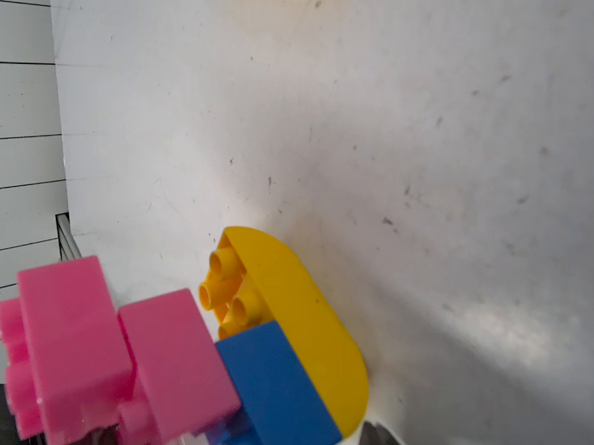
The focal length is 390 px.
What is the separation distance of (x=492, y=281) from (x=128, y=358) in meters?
0.078

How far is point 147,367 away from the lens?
8.4 centimetres

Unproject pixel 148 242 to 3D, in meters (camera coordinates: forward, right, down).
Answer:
(0.236, -0.096, 0.012)

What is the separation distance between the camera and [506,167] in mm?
75

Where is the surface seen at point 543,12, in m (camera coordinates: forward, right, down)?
(0.068, 0.038, -0.031)

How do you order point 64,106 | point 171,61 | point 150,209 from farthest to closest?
point 64,106
point 150,209
point 171,61

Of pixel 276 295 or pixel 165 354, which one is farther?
pixel 276 295

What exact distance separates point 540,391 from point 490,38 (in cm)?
6.0

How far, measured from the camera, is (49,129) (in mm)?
458

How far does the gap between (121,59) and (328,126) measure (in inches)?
7.01

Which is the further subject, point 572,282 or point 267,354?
point 267,354

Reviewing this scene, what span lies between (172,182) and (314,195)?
0.343 feet

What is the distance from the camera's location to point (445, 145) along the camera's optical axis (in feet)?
0.271

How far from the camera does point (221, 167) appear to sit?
15.1cm

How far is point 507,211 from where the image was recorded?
0.076 metres

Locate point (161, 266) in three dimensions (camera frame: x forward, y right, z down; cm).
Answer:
(22.3, -8.2, 2.5)

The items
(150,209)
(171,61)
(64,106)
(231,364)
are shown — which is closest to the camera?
(231,364)

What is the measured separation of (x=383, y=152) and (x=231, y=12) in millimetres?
75

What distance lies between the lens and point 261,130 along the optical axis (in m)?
0.128

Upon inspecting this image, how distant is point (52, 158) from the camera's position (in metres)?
0.472

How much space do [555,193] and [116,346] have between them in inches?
3.56

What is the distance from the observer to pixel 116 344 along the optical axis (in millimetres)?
85

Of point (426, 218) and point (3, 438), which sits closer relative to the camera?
point (426, 218)
